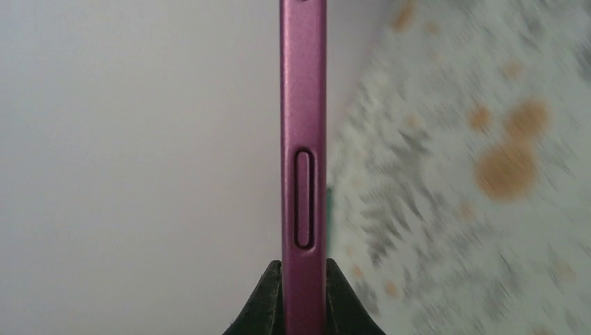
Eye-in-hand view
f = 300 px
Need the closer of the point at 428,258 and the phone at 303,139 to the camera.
phone at 303,139

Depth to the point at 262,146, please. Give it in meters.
0.457

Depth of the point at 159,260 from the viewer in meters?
0.476

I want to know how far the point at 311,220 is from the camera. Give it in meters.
0.065

